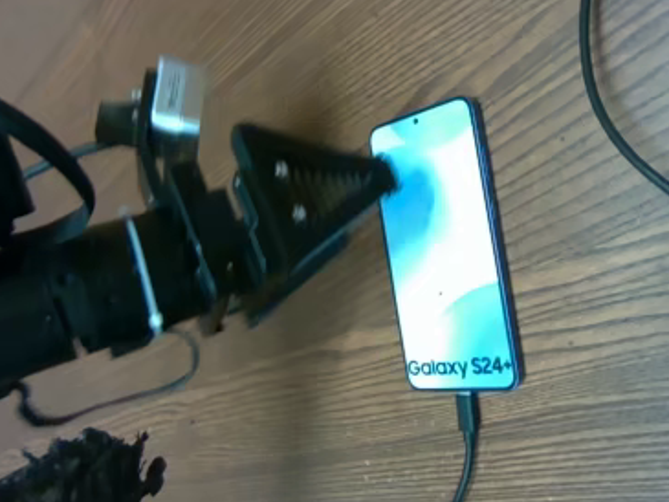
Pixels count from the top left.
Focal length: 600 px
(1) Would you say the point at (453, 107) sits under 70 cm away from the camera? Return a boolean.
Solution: True
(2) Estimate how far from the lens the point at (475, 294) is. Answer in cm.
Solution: 31.3 cm
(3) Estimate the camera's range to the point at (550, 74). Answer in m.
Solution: 0.282 m
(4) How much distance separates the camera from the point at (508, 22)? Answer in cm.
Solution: 29.6 cm
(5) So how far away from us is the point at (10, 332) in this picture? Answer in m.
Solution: 0.266 m
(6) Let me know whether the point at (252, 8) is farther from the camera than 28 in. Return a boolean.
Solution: False
